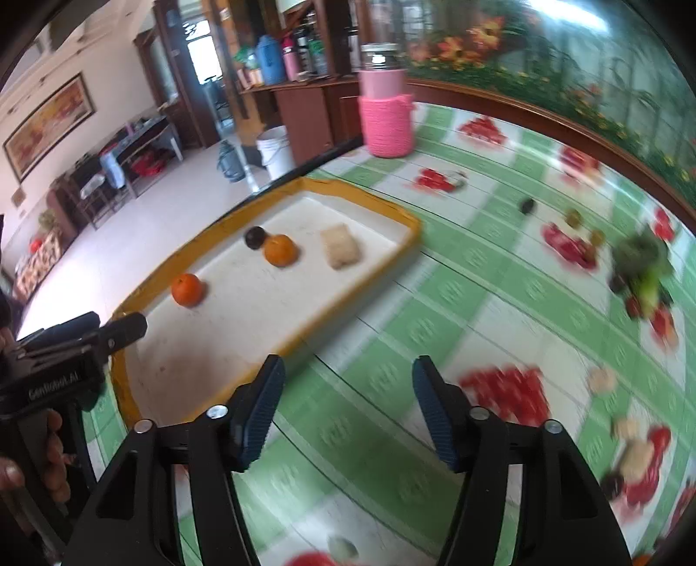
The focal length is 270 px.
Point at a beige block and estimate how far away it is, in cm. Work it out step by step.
Location: (342, 245)
Edge pixels: (324, 252), (357, 239)
Apparent size = √((357 - 324)² + (252 - 239)²) = 35 px
Actual size ≈ 3.1 cm
Distance = focal length × actual size / apparent size = 270 × 3.1 / 35 = 23.9 cm
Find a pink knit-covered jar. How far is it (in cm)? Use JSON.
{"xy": [387, 116], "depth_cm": 31.4}
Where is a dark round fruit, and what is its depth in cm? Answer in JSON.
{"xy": [255, 237], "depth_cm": 27.4}
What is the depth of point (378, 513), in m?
0.126
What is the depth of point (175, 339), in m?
0.225
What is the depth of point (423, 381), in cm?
9.8
